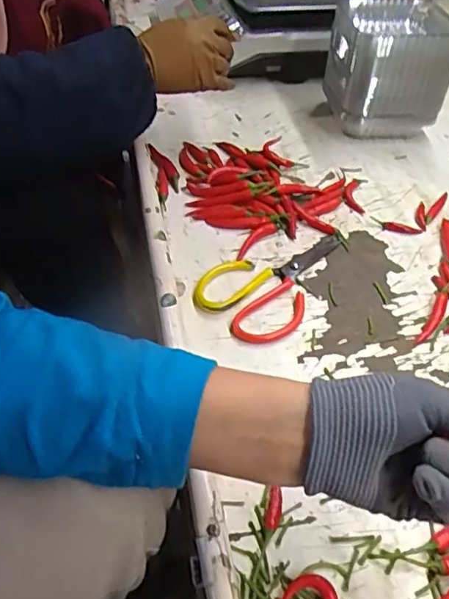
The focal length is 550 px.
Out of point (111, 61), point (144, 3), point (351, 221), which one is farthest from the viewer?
point (144, 3)

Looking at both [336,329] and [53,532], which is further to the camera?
[336,329]

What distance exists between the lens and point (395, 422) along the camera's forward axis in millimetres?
275

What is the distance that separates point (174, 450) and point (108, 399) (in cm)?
4.9

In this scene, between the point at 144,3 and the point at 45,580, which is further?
the point at 144,3

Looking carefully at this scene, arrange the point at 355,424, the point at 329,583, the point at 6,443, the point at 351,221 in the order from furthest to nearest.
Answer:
1. the point at 351,221
2. the point at 329,583
3. the point at 6,443
4. the point at 355,424

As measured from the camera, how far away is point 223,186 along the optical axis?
624 millimetres

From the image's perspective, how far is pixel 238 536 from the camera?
1.213 feet

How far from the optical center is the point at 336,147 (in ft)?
2.358

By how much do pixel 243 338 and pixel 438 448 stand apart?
24.1cm

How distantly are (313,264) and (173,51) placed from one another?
11.02 inches

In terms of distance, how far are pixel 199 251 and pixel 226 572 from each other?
0.318m

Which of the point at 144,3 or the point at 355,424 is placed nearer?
the point at 355,424

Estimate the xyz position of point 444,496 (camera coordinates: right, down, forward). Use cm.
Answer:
(10.5, 9.4, 26.2)

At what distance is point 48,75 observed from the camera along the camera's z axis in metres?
0.539

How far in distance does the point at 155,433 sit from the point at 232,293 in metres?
0.241

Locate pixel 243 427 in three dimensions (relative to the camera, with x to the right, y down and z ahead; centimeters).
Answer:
(1.0, 6.9, 29.5)

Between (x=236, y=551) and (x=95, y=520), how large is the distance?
9.4 cm

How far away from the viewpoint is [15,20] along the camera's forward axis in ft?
2.490

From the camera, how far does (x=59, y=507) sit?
336mm

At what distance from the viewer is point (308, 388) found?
0.970ft

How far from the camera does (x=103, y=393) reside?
0.298 metres

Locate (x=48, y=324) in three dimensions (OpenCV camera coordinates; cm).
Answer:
(-10.6, 1.5, 33.3)
